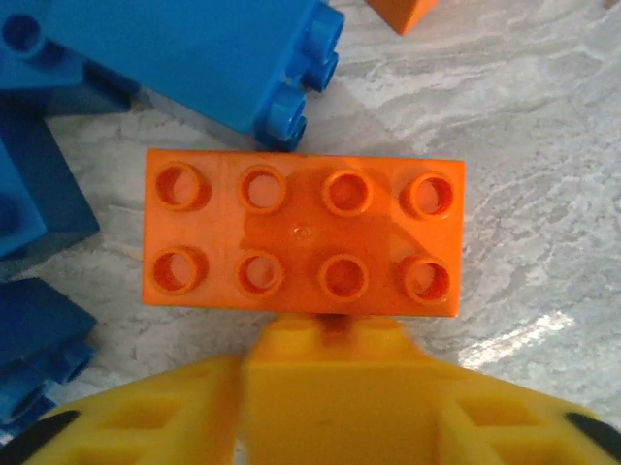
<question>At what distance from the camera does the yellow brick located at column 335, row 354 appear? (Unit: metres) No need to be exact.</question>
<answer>0.07 m</answer>
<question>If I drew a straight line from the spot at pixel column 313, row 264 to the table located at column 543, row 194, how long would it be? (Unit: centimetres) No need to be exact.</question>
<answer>6 cm</answer>
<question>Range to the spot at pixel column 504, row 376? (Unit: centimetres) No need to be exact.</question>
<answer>9 cm</answer>
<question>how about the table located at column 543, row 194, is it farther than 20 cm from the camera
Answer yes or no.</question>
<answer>No</answer>
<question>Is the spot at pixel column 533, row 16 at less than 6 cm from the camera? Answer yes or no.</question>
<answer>No</answer>
